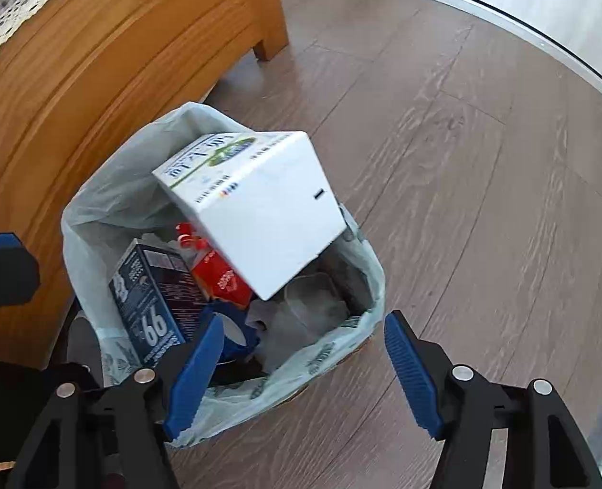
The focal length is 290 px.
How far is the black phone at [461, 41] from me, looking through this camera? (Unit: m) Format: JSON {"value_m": null}
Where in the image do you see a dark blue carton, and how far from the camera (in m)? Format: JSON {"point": [150, 296], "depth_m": 0.213}
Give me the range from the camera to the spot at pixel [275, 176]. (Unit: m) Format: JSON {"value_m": 0.146}
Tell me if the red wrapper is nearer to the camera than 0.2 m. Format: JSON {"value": false}
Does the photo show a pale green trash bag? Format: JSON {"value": true}
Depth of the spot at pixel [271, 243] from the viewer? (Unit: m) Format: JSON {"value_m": 0.159}
